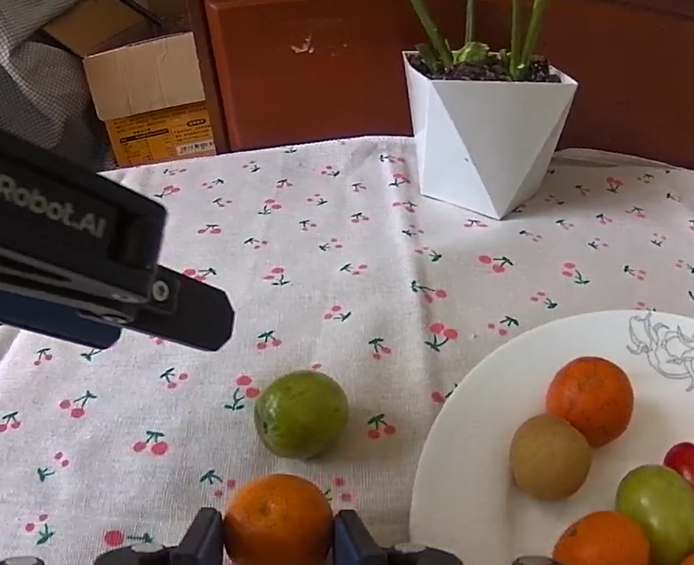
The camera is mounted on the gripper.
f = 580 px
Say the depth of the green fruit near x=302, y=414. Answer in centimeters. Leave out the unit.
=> 18.8
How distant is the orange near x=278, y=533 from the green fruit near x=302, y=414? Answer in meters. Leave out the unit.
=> 0.065
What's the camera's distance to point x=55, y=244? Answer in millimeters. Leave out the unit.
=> 89
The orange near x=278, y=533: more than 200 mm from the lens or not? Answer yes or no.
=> no
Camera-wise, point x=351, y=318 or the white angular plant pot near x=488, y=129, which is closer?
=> point x=351, y=318
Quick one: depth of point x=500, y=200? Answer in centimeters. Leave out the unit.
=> 32.8
